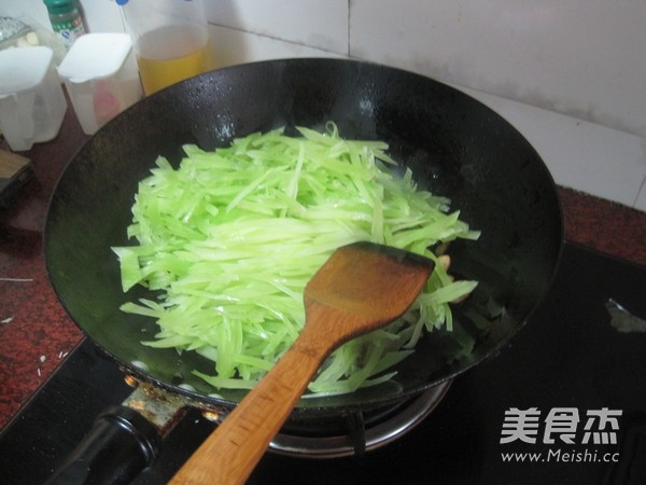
Is the stove burner at a shallower depth than the yellow oil in bottle? Answer yes or no.
Answer: Yes.
Give the depth of the shredded lettuce relative to the camera. Roughly is fine.
Answer: 57 cm.
Of the white plastic container at 100,78 and the point at 327,319, which is a longer way from the camera?
Answer: The white plastic container at 100,78.
How far off is the yellow oil in bottle at 172,56 from the white plastic container at 100,78? Roughly is fine.
Answer: 6 cm.
How far does the camera sit from the point at 321,313? Roughly is fine.
Answer: 48 cm.
